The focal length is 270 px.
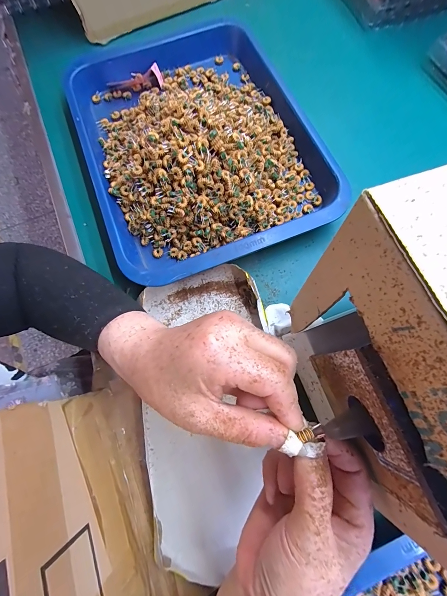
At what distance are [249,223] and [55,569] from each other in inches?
13.41

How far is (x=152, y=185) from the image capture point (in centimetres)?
32.1

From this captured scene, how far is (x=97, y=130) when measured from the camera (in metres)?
0.404

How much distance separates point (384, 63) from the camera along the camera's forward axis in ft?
1.598

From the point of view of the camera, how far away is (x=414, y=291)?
0.106 meters

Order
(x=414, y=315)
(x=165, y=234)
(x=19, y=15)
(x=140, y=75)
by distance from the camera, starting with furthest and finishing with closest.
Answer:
(x=19, y=15) > (x=140, y=75) > (x=165, y=234) > (x=414, y=315)

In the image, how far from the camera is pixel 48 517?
176 mm

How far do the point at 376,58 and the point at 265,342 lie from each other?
1.983 ft

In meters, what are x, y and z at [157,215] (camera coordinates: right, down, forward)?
(-0.078, -0.098, 0.326)

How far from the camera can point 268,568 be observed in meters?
0.168

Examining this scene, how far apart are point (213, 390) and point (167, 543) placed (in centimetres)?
20.6

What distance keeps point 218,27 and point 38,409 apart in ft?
1.856

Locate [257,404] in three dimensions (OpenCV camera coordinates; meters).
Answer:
(0.022, 0.068, 0.173)

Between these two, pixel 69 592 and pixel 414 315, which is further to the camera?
pixel 69 592

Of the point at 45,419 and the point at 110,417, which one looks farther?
the point at 110,417

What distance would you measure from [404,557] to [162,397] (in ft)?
0.829

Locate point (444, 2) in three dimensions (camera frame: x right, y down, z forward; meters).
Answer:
(0.361, -0.483, 0.446)

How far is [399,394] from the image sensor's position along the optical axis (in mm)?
130

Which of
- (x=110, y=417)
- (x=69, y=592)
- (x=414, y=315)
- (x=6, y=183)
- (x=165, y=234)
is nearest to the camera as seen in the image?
(x=414, y=315)

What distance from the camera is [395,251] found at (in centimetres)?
11.1

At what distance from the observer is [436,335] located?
4.03 inches

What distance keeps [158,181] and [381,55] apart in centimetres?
49.0

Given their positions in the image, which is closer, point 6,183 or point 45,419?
point 45,419
